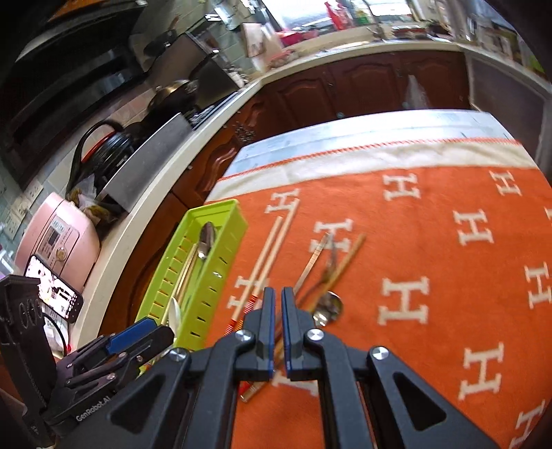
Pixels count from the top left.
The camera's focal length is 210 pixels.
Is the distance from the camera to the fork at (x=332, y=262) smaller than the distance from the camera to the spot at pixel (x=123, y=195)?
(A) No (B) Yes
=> (B)
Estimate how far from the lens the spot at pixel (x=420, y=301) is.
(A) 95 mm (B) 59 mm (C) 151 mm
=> (C)
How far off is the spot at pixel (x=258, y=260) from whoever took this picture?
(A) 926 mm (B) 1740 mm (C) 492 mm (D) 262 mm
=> (D)
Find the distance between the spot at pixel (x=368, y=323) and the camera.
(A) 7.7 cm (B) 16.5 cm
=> (B)
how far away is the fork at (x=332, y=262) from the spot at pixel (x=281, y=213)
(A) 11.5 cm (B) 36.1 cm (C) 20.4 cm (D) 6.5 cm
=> (A)
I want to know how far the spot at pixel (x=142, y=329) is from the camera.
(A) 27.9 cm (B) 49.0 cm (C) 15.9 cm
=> (C)
